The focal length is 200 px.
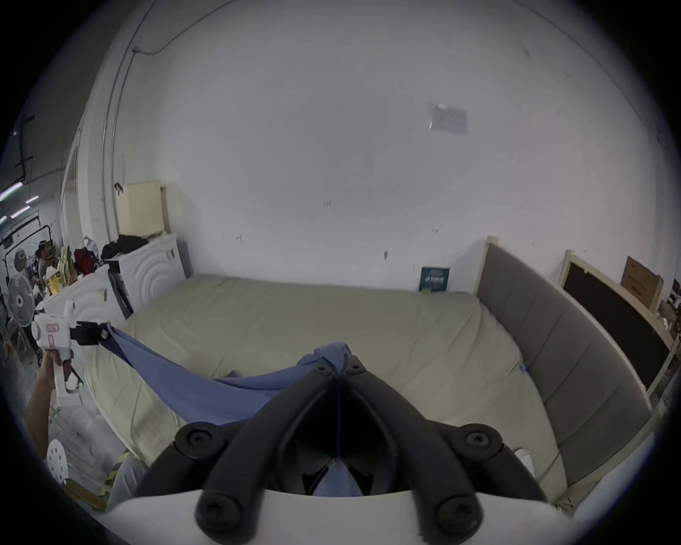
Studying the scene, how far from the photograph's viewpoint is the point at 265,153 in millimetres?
1020

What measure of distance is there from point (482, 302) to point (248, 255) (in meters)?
1.438

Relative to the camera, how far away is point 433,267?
115.1 centimetres

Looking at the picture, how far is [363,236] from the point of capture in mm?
1145

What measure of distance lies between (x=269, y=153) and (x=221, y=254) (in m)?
0.802

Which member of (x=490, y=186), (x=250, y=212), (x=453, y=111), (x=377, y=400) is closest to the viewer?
(x=377, y=400)

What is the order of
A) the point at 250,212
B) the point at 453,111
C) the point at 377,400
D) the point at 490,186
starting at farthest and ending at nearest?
the point at 250,212, the point at 490,186, the point at 453,111, the point at 377,400

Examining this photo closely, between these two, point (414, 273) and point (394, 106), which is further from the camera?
point (414, 273)

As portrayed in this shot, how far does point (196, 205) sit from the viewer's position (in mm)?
1210

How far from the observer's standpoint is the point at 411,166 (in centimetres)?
95.1

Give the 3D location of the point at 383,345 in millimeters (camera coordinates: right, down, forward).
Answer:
(160, 272, 712)

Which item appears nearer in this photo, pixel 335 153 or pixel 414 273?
pixel 335 153

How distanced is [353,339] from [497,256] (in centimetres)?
75.1

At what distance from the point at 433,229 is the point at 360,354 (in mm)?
812

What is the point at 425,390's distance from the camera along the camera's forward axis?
0.509 m

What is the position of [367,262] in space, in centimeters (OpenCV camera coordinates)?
(16.5, -6.2, 119.9)

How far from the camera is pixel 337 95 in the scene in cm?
83.4

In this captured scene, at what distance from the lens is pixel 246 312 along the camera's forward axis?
36.66 inches

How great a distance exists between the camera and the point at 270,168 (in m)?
1.052

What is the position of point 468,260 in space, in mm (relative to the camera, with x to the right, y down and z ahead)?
(806, -74, 1101)

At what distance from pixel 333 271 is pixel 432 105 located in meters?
1.172

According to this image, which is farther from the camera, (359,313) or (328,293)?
(328,293)

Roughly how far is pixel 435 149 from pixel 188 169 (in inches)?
66.32
